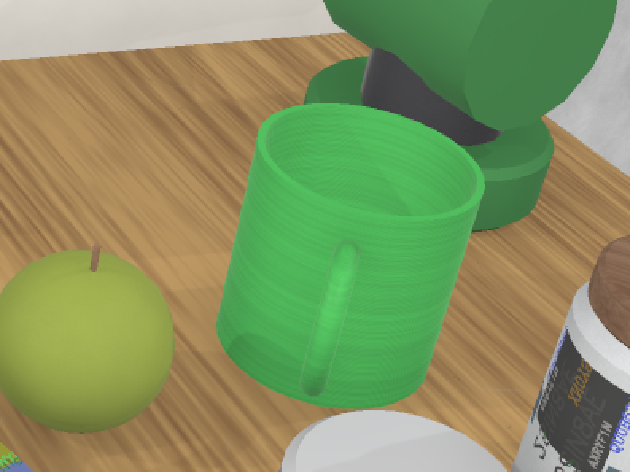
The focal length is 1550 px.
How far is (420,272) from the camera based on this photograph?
22.73 inches

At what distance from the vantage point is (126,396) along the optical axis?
530mm

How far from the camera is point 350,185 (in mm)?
649

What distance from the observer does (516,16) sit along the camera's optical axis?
2.252 feet

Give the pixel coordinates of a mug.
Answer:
(346,251)

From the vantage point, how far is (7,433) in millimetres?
547

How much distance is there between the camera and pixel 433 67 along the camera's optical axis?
2.303ft

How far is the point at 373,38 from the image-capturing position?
73.8 centimetres

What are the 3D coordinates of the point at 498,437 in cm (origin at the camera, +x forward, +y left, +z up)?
(60.9, -7.1, -7.9)

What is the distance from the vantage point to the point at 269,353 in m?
0.598
